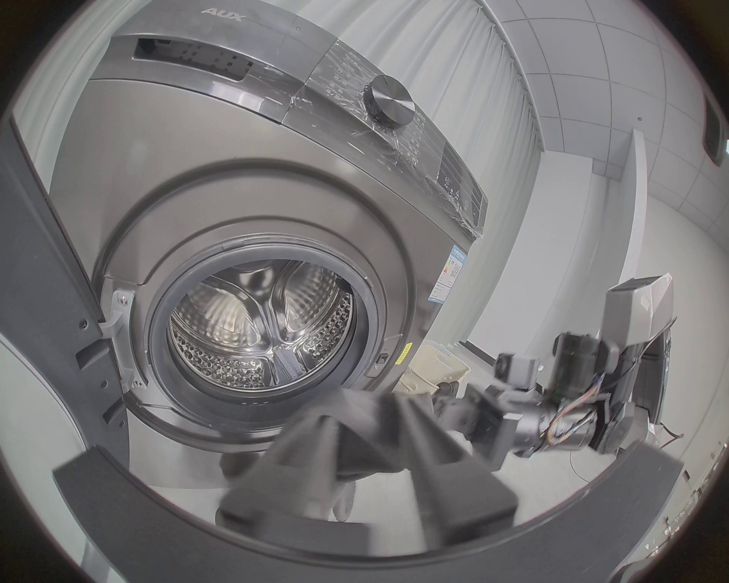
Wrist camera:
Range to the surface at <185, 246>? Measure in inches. 5.5 in
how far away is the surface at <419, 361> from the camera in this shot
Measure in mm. 975 mm
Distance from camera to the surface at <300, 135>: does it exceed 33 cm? No
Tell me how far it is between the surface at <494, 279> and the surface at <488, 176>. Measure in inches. 48.0 in
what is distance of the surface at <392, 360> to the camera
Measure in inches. 15.2 in
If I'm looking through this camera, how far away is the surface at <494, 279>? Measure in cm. 200.7 cm
